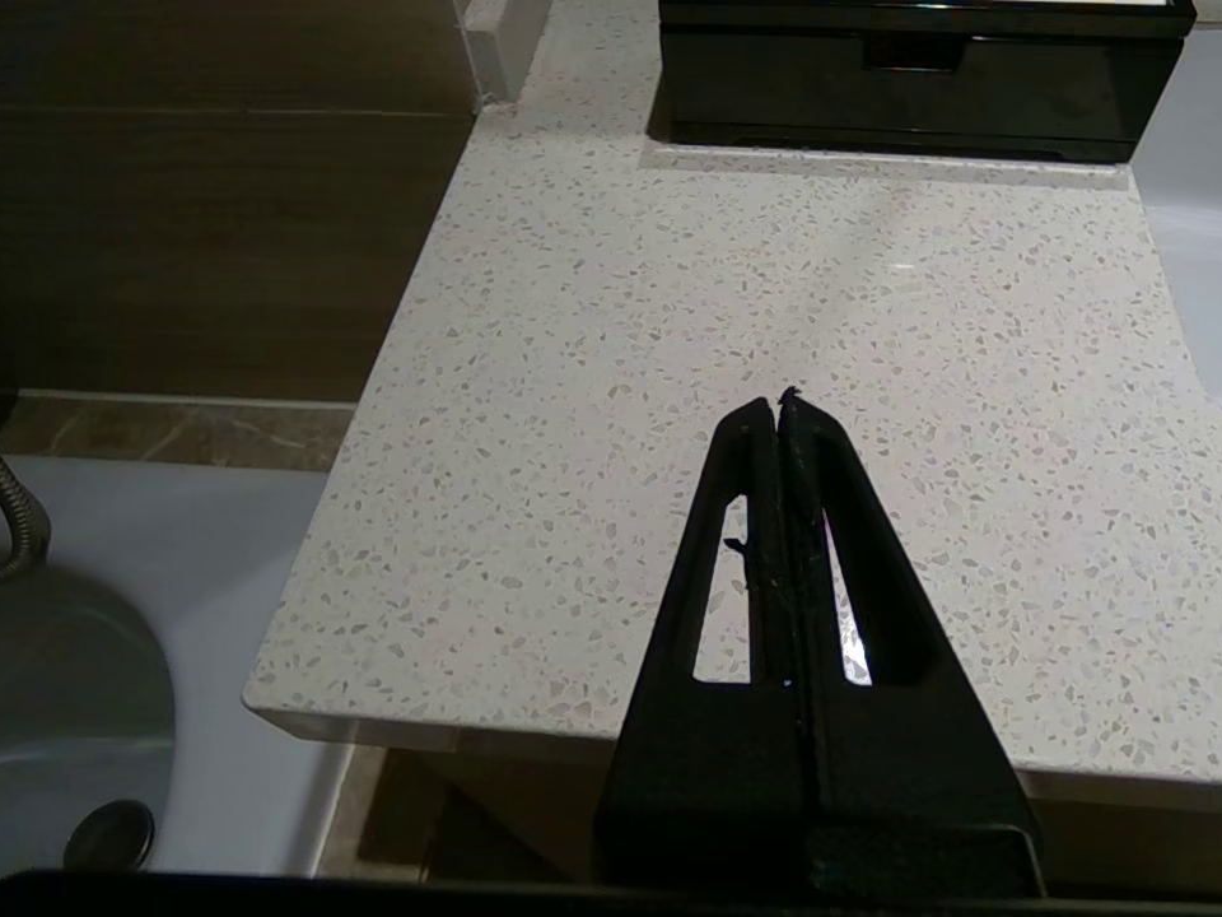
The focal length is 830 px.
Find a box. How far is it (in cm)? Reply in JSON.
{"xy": [918, 77], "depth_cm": 35.2}
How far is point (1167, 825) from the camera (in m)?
0.296
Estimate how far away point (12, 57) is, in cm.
41.4
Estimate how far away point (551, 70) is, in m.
0.432
